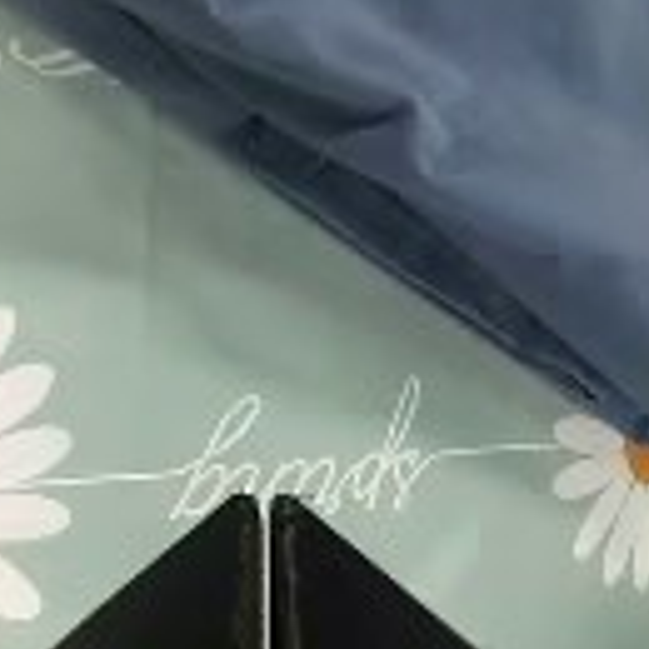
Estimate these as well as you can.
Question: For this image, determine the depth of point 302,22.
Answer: approx. 31.1 cm

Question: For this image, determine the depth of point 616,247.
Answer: approx. 38.5 cm

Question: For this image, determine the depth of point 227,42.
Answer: approx. 29.8 cm

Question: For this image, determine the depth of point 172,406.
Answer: approx. 34.3 cm

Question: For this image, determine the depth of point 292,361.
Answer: approx. 36.8 cm

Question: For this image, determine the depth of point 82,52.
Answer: approx. 32.1 cm

